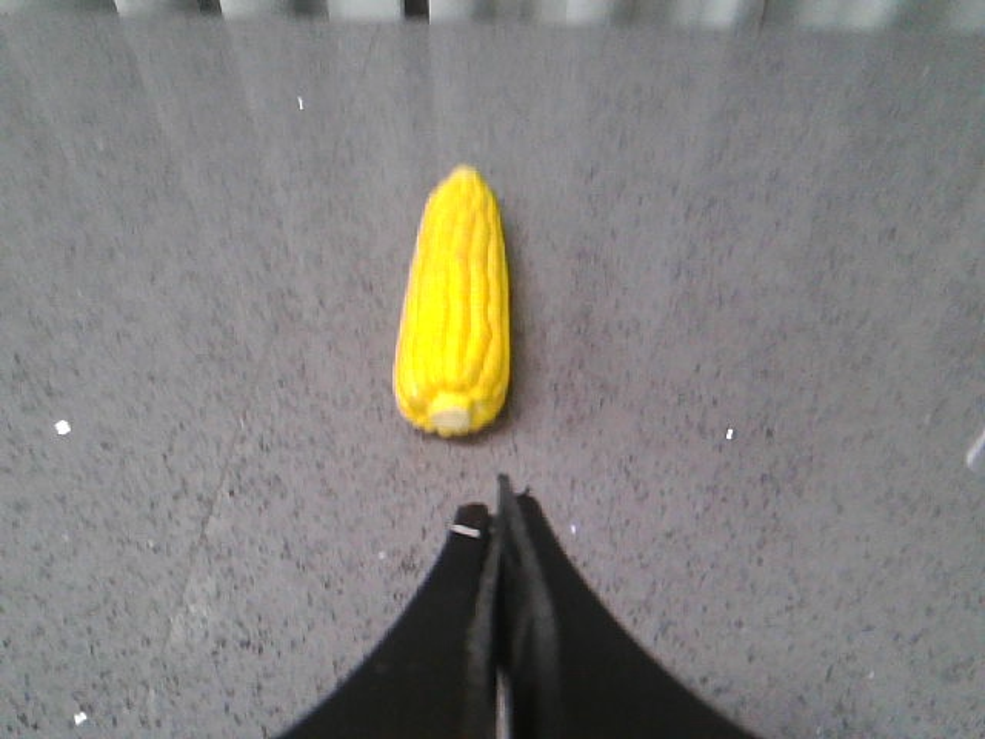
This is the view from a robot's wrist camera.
Question: How far left or right should I steer the arm to line up with the corn seen at (453, 342)?
Answer: 19 mm left

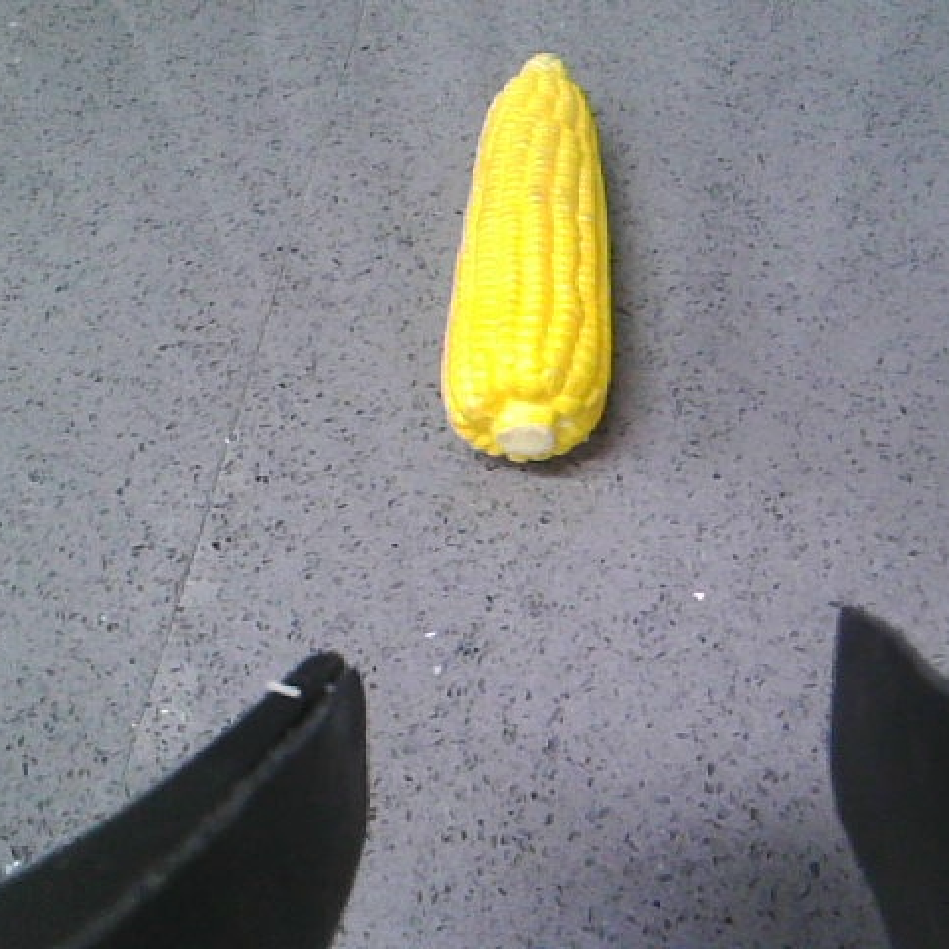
Question: How far left or right should I steer the arm to line up with the corn seen at (526, 346)?
Options: 21 mm right | 21 mm left
Answer: 21 mm left

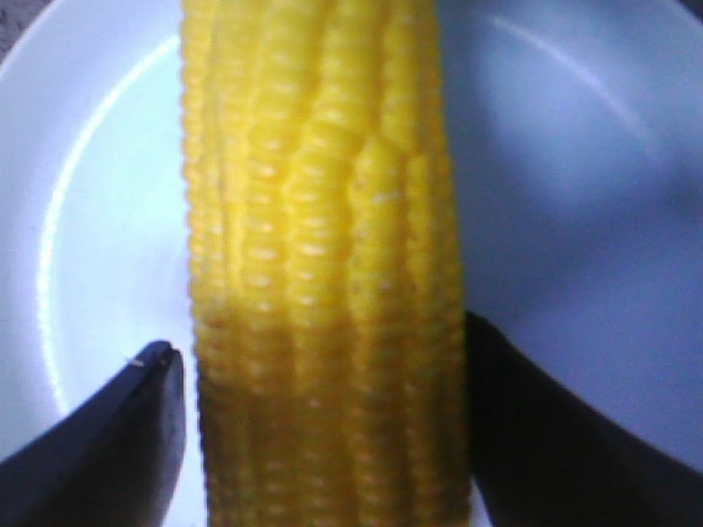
Question: How far left or right should I steer the arm to line up with the plate seen at (578, 68)?
Options: 48 mm left | 48 mm right
Answer: 48 mm right

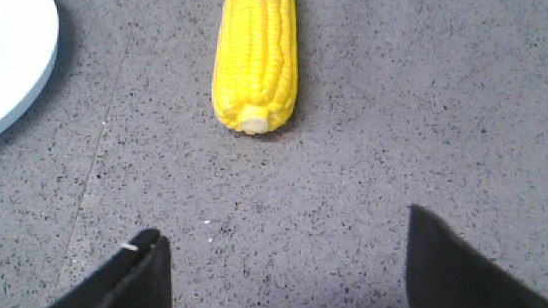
Question: How far left or right should I steer the arm to line up with the corn seen at (255, 83)?
Answer: 19 mm left

